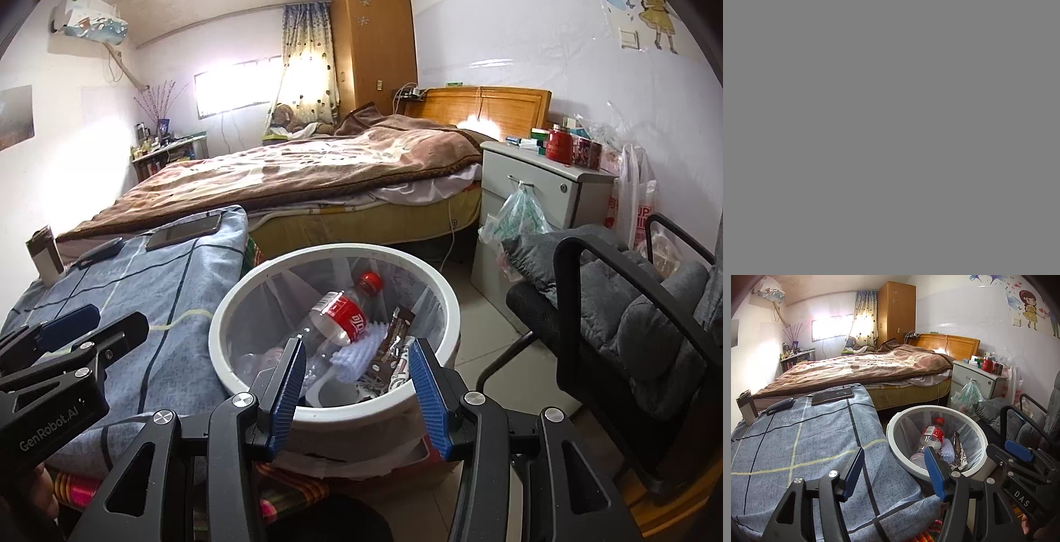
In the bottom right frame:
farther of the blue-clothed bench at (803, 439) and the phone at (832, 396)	the phone
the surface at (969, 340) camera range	38.0 inches
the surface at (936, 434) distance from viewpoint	11.8 inches
